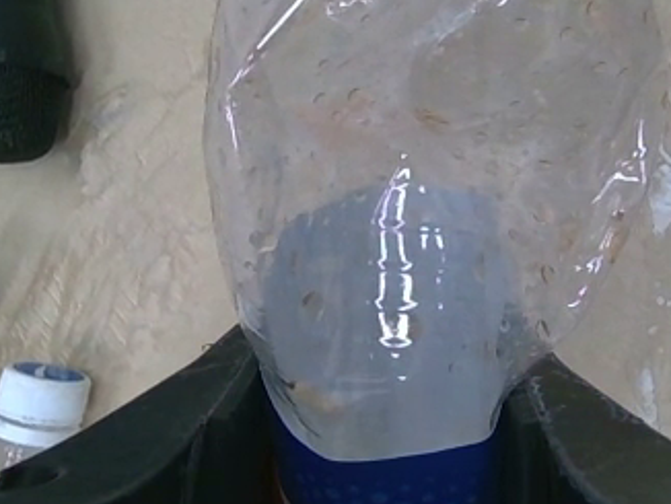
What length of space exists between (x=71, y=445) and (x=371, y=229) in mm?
38

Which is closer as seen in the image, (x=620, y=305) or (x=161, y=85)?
(x=620, y=305)

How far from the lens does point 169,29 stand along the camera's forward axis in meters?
0.313

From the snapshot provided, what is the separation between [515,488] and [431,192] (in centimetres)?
3.4

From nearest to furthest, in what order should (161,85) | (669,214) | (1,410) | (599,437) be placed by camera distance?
1. (599,437)
2. (669,214)
3. (1,410)
4. (161,85)

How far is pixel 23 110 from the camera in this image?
11.65 inches

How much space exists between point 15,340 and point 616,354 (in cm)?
22.8

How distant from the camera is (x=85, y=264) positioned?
0.323 metres

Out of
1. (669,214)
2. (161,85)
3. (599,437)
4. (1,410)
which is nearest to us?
(599,437)

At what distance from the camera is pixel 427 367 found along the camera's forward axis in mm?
92

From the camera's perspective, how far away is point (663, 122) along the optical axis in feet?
0.841

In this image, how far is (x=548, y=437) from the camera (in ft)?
0.272

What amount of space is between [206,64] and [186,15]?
0.072 ft

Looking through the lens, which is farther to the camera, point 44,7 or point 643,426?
point 44,7

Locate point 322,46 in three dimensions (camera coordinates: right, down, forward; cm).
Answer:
(-0.1, -2.1, 8.2)

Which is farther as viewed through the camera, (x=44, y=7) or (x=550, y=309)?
(x=44, y=7)

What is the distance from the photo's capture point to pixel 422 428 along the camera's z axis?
94 mm

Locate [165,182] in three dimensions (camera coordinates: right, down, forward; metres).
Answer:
(-0.064, -0.027, 0.313)

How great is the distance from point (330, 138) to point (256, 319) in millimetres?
23

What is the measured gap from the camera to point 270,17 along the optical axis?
8.2 centimetres

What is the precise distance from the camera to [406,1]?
0.080 metres

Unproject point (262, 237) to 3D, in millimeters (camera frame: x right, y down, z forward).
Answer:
(-8, -2, 90)

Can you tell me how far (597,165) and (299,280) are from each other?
3.7cm
